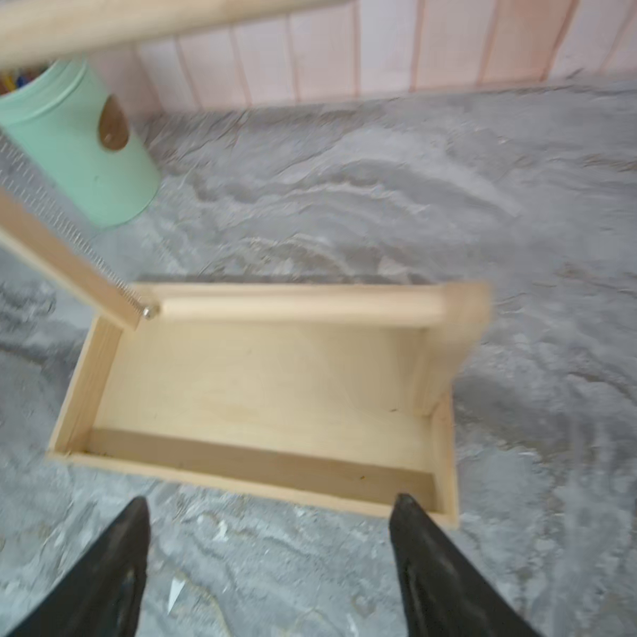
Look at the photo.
* **the mint-green pen cup at (55, 118) depth estimate:** 325mm
* **the mint-green pen cup at (55, 118) grasp width:** 95mm
* **3D dist the wooden stand at (274, 390) to the mint-green pen cup at (55, 118):** 303mm
